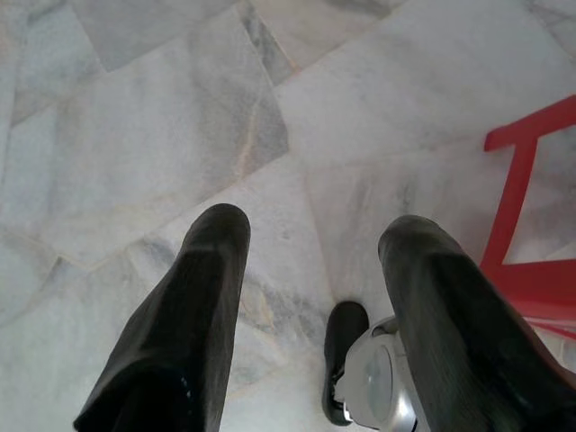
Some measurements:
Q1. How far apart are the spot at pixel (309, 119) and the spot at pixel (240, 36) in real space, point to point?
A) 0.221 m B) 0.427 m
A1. A) 0.221 m

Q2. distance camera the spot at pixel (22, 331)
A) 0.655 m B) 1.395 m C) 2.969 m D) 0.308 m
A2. A) 0.655 m

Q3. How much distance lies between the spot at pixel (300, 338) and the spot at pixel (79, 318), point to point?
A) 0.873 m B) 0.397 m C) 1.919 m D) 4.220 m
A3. B) 0.397 m

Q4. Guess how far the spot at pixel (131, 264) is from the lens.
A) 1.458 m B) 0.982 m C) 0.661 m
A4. C) 0.661 m

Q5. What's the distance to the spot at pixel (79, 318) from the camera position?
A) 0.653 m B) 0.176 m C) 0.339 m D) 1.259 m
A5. A) 0.653 m

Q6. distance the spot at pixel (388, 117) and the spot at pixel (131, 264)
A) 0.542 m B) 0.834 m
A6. A) 0.542 m

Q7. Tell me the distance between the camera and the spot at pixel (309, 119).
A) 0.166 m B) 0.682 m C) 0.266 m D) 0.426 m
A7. B) 0.682 m

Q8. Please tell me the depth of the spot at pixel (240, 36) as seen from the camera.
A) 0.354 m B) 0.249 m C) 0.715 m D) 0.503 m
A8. C) 0.715 m

